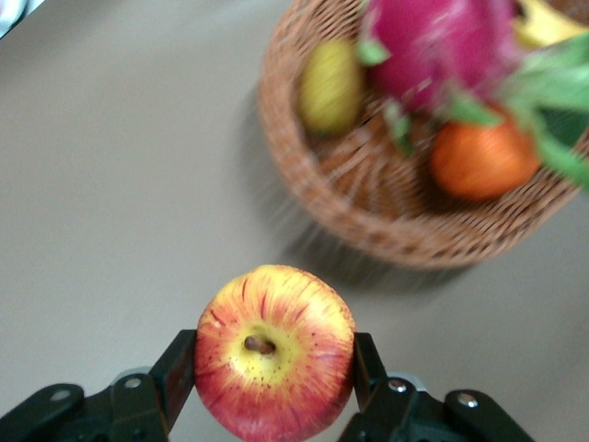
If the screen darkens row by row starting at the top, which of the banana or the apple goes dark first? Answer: the banana
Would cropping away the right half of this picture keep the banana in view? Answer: no
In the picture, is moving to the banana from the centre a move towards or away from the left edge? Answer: away from
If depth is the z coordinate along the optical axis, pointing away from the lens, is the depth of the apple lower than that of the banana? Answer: yes
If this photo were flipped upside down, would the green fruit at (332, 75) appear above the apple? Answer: no
